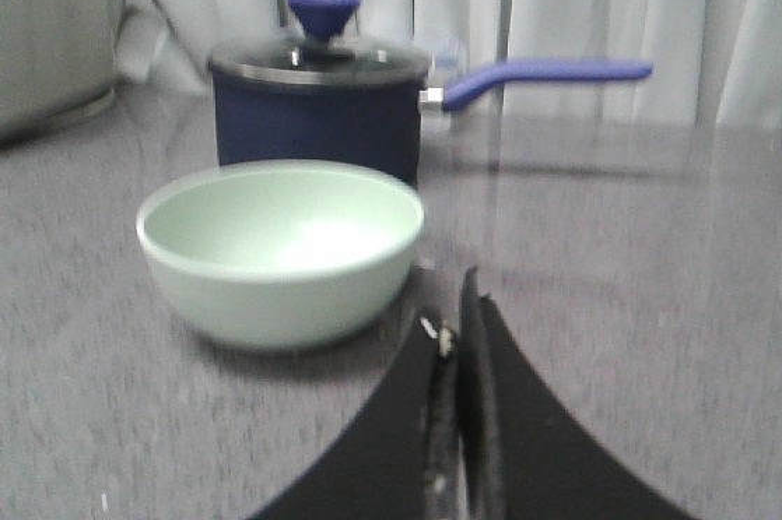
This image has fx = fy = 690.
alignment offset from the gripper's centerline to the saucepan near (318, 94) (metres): left: 0.089; down: 0.044
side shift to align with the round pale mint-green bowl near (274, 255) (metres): left: 0.101
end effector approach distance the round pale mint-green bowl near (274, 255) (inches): 9.9
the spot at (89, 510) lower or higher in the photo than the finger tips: lower
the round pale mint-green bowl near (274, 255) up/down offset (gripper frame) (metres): down: 0.113
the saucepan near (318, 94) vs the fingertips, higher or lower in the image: higher
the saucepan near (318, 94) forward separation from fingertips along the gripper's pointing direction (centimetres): 35.0
